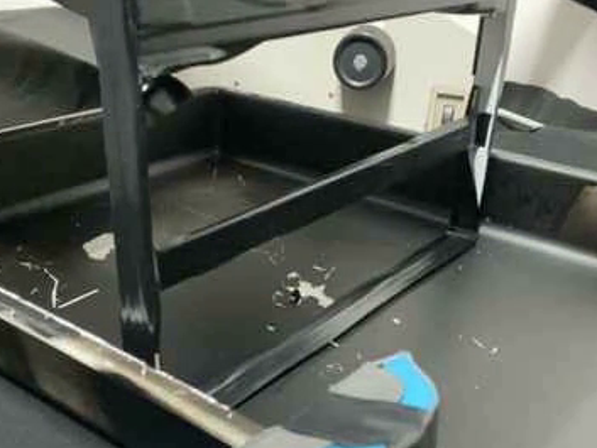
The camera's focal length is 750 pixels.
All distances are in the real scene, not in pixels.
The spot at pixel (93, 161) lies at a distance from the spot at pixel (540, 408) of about 290 mm.
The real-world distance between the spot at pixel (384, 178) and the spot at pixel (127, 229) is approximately 133 mm.
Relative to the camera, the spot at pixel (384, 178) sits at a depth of 310 mm.
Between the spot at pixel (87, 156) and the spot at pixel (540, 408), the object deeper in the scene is the spot at pixel (87, 156).
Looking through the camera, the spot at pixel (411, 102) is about 530 mm away.
